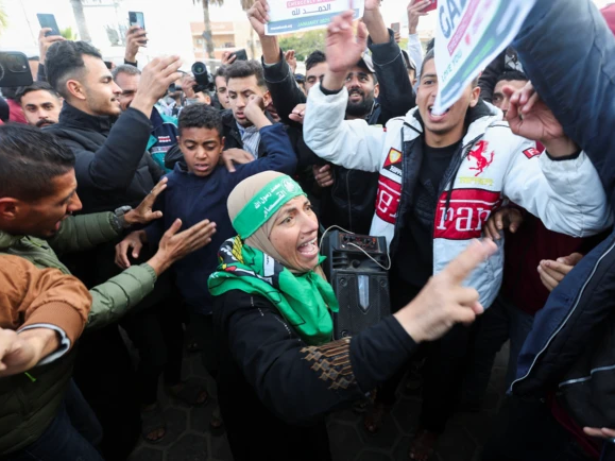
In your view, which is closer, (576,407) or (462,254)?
(462,254)

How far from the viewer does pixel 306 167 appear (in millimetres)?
3157

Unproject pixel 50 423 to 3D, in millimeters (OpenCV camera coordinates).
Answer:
(-1059, 796, 1471)

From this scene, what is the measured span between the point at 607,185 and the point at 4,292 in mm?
1959

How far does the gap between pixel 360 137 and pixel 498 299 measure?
54.4 inches

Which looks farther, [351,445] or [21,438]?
[351,445]

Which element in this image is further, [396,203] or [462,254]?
[396,203]

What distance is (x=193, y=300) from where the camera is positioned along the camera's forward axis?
244 cm

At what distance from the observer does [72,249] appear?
2123 millimetres

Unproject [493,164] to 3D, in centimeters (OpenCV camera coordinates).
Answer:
(97, -35, 181)

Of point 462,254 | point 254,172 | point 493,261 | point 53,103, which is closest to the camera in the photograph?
point 462,254

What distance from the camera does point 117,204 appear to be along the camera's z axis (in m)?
2.38

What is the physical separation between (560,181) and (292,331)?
1.11 meters

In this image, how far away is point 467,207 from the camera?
187cm

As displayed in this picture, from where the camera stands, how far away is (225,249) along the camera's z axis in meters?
1.57

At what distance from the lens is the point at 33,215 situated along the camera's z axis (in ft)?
4.55

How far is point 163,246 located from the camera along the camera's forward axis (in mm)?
2032

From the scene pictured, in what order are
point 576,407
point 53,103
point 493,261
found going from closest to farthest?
point 576,407 < point 493,261 < point 53,103

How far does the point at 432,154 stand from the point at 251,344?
60.4 inches

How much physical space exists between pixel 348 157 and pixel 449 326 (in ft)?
4.97

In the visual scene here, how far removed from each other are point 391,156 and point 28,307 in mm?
1877

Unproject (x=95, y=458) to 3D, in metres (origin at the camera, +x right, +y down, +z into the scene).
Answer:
(-0.98, 1.06, 1.65)

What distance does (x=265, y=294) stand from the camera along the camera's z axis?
1.35 meters
